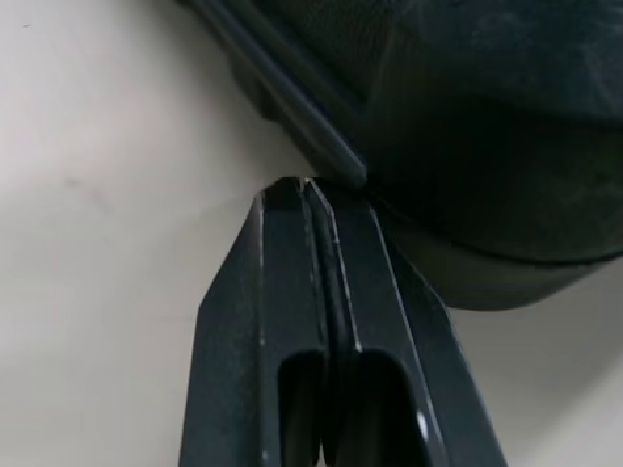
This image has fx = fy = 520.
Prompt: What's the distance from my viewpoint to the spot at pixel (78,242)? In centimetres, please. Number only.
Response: 11.0

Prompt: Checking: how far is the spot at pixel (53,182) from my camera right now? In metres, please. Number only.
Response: 0.118

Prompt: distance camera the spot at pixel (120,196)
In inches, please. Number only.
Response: 4.5

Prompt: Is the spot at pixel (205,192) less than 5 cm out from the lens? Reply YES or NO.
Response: NO

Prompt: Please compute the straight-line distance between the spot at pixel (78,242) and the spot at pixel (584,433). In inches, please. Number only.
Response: 4.1

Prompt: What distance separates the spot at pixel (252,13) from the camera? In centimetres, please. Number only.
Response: 8.9

